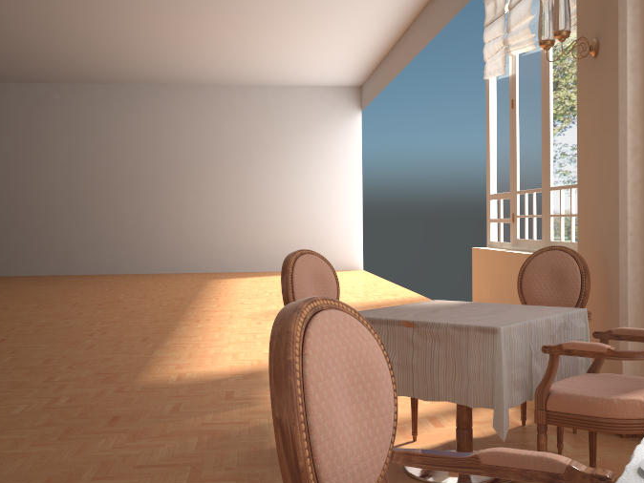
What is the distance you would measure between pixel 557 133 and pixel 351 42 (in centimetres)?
806

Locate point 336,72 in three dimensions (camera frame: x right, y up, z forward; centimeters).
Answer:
(29, 333, 1662)

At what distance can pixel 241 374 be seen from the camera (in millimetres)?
5967

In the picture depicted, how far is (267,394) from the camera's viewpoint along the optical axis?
207 inches

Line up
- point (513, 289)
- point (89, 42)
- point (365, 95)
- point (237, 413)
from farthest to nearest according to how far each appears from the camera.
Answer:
point (365, 95) > point (89, 42) > point (513, 289) > point (237, 413)

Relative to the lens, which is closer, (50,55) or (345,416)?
(345,416)

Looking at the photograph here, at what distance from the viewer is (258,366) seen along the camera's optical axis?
631cm

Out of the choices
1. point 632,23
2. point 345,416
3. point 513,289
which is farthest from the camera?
point 513,289

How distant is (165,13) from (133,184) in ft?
21.8

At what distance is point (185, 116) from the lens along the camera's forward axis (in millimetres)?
18083

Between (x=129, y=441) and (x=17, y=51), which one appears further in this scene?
(x=17, y=51)

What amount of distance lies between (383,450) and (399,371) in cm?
177

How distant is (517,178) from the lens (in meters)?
7.26

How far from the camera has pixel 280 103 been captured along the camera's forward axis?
718 inches

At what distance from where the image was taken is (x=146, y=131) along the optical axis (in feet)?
59.1

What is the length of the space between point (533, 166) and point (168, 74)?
11426 mm

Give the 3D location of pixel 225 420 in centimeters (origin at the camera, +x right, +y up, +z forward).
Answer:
(-52, -97, 460)

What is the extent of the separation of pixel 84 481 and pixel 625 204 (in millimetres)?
2759

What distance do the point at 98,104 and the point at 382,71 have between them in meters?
6.32

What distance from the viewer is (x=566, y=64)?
6100 mm

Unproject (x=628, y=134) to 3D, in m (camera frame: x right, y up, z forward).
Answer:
(1.48, 0.52, 4.03)

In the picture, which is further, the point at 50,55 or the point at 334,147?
the point at 334,147

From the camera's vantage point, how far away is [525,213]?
705 centimetres
